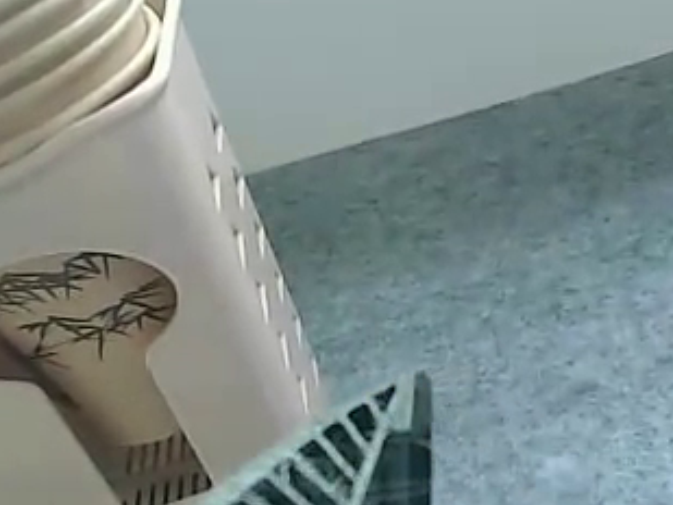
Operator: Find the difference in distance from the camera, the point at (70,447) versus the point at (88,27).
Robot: 1.7 inches
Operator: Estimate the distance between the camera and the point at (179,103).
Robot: 8.2 inches
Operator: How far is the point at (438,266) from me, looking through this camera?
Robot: 15.5 inches
